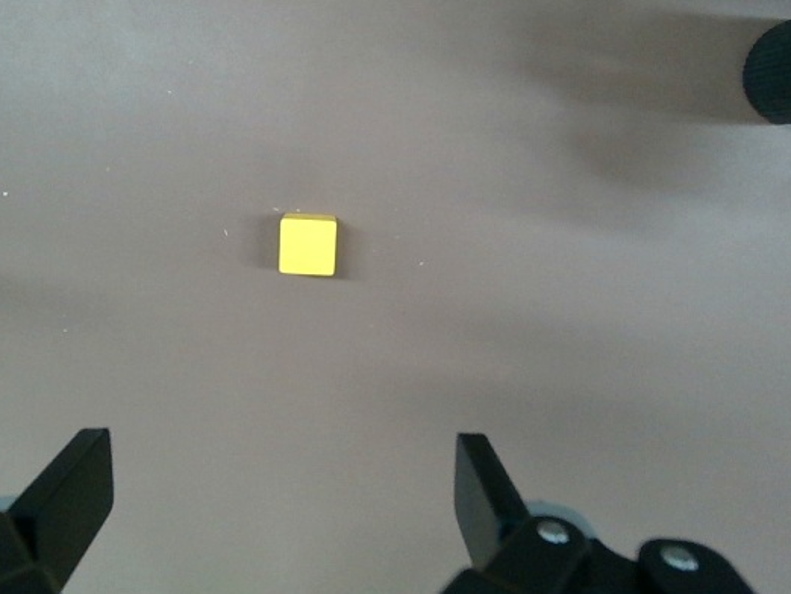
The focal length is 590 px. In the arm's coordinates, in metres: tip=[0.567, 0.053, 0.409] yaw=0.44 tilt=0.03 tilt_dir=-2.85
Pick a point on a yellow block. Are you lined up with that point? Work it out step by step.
Yellow block: pixel (309, 235)
Where the gripper would land: (322, 255)
Error right in the picture ≈ -0.012 m
Error up in the picture ≈ 0.018 m
Picture right, in the arm's axes = (cos(yaw), sin(yaw)) = (cos(0.44), sin(0.44)) = (0.905, 0.426)
Picture up, in the arm's axes = (-sin(yaw), cos(yaw)) = (-0.426, 0.905)
Move = error right * picture right + error up * picture up = -0.012 * (0.905, 0.426) + 0.018 * (-0.426, 0.905) = (-0.019, 0.011) m
Goal = tip + move = (0.567, 0.053) + (-0.019, 0.011) = (0.548, 0.064) m
Length of the move = sqrt((-0.019)^2 + 0.011^2) = 0.022 m
Lined up (within 0.02 m)? 0.022 >= 0.02, so no
